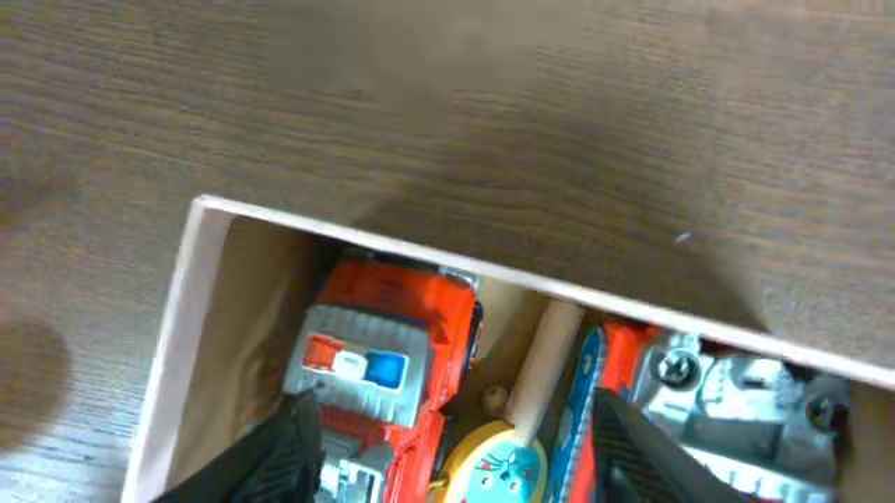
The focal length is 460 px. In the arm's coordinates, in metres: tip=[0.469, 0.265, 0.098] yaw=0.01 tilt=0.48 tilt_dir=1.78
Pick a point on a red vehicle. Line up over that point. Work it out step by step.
Red vehicle: at (381, 355)
Spot straight below the gripper: (463, 358)
Gap right in the picture ≈ -0.021 m
Gap up in the picture ≈ 0.006 m
Picture right, in the arm's axes = (cos(yaw), sin(yaw)) = (cos(0.01), sin(0.01)) = (1.000, 0.010)
Picture up, in the arm's axes = (-sin(yaw), cos(yaw)) = (-0.010, 1.000)
Move = gap right × picture right + gap up × picture up = -0.021 × (1.000, 0.010) + 0.006 × (-0.010, 1.000) = (-0.021, 0.006) m
Target = tip + move = (0.469, 0.265) + (-0.021, 0.006) = (0.448, 0.271) m
Distance to move = √((-0.021)² + 0.006²) = 0.022 m
Lined up before the move (within 0.02 m)? 0.022 ≥ 0.02, so no
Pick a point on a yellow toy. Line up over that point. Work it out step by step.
Yellow toy: at (488, 468)
Spot straight below the gripper: (463, 358)
Gap right in the picture ≈ 0.009 m
Gap up in the picture ≈ -0.043 m
Picture right, in the arm's axes = (cos(yaw), sin(yaw)) = (cos(0.01), sin(0.01)) = (1.000, 0.010)
Picture up, in the arm's axes = (-sin(yaw), cos(yaw)) = (-0.010, 1.000)
Move = gap right × picture right + gap up × picture up = 0.009 × (1.000, 0.010) + (-0.043) × (-0.010, 1.000) = (0.009, -0.043) m
Target = tip + move = (0.469, 0.265) + (0.009, -0.043) = (0.478, 0.222) m
Distance to move = √(0.009² + (-0.043)²) = 0.044 m
Lined up before the move (within 0.02 m)? 0.044 ≥ 0.02, so no
